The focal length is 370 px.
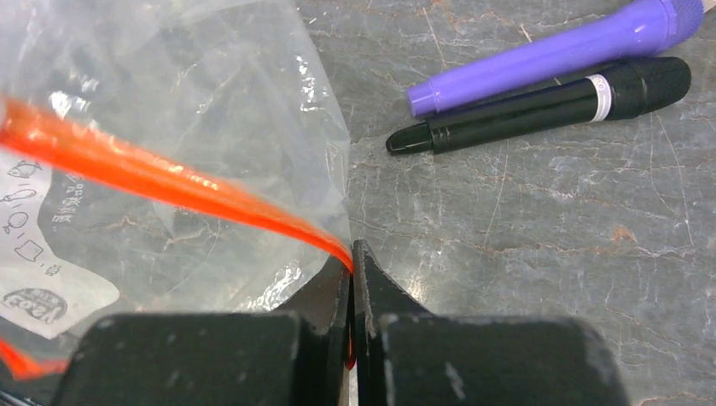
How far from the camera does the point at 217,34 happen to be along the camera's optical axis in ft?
1.123

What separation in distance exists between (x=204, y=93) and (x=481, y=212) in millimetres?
271

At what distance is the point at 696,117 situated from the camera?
314 mm

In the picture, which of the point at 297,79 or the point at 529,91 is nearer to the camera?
the point at 529,91

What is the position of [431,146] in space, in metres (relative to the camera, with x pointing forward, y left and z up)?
(0.302, -0.060, 0.046)

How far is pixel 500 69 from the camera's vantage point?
0.297m

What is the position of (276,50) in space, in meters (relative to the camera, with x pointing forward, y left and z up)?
(0.339, 0.076, 0.140)

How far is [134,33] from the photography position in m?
0.347

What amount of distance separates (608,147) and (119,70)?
0.447 m

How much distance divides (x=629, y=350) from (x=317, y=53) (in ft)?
1.200

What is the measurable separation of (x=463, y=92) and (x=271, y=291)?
0.231m

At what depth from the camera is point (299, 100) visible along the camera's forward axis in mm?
333

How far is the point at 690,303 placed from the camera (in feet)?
0.977

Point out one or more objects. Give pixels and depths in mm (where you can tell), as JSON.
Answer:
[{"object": "purple marker", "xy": [560, 53], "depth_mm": 294}, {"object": "black marker", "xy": [543, 105], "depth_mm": 289}, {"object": "zipper", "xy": [124, 164]}]

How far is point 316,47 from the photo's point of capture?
0.338 meters

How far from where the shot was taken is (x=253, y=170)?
33.0cm

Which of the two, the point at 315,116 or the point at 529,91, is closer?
the point at 529,91

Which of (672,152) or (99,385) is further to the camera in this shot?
(672,152)
